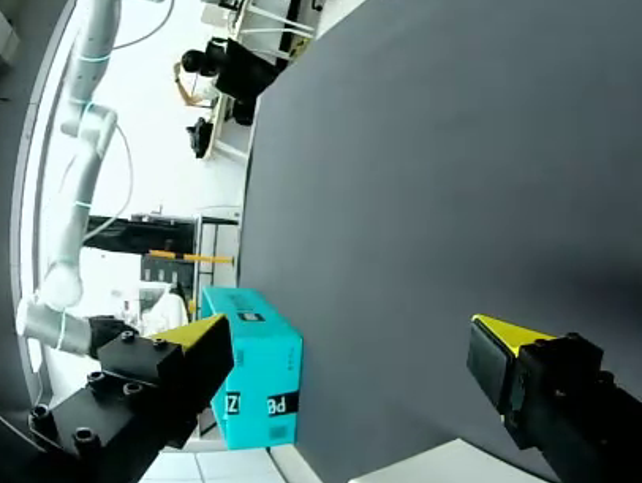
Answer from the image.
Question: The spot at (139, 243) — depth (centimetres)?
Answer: 232.7 centimetres

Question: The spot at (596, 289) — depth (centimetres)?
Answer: 19.7 centimetres

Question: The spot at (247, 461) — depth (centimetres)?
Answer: 290.3 centimetres

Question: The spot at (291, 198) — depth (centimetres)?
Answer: 77.7 centimetres

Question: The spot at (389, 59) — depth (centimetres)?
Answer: 46.2 centimetres

